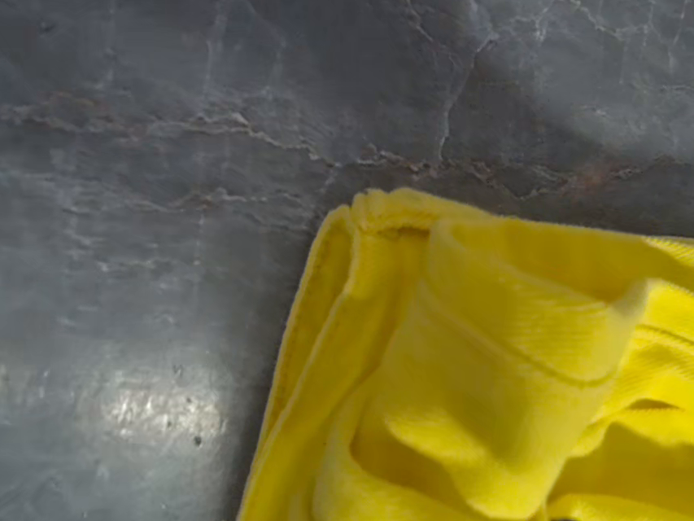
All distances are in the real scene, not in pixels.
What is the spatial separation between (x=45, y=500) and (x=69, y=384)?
34 mm

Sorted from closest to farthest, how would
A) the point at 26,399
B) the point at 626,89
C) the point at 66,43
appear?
the point at 66,43, the point at 26,399, the point at 626,89

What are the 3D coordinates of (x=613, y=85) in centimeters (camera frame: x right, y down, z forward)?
(9.2, -5.7, 18.0)

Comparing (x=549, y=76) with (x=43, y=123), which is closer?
(x=43, y=123)

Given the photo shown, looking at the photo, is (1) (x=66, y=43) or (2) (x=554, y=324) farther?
(1) (x=66, y=43)

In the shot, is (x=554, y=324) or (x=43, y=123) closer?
(x=554, y=324)

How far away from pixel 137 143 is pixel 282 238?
0.045 meters

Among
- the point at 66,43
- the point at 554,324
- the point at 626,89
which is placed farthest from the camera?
the point at 626,89

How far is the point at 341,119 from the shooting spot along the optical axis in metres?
0.156

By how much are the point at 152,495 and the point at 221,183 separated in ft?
0.300

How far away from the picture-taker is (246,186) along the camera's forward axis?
154 mm

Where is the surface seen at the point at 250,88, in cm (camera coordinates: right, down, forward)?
(-2.5, -4.3, 14.7)

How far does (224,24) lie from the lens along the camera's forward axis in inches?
5.54

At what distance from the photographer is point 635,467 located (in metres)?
0.174

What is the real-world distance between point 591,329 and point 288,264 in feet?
0.293

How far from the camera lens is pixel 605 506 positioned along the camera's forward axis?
0.164m

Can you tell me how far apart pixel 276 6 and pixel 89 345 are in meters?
0.098

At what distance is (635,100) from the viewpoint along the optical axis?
18.4 centimetres

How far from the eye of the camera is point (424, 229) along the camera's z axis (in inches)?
5.42

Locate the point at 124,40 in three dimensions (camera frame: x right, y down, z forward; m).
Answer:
(-0.053, -0.050, 0.135)

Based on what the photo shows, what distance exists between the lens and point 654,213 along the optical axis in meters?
0.201

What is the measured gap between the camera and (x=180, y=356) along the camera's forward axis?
162 millimetres
